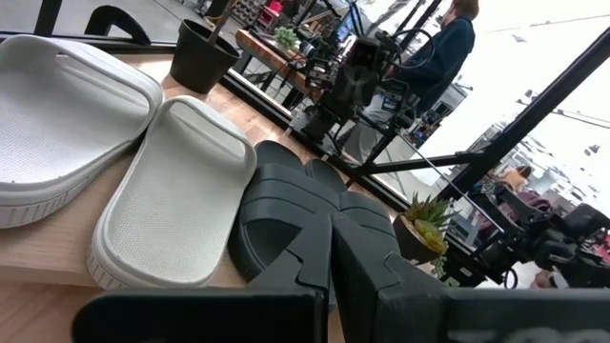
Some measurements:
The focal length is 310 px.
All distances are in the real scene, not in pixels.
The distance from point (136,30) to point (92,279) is 55.1 centimetres.
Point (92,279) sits 17.8 centimetres from the camera.
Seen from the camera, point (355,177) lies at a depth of 78.9 centimetres.
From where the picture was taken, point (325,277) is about 6.2 centimetres away.
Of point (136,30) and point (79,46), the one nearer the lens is point (79,46).
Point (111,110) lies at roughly 26.5 centimetres from the camera.
